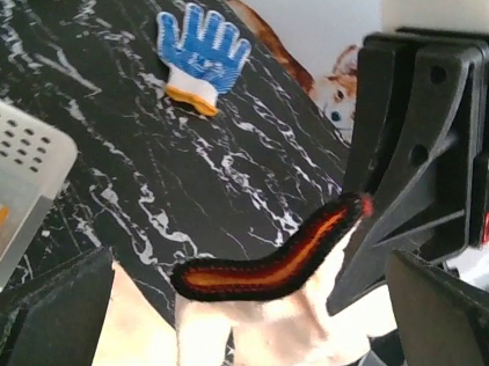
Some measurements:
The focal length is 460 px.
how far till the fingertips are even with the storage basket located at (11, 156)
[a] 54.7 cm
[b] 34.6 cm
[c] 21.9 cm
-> c
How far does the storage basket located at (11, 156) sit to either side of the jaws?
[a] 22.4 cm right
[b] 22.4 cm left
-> b
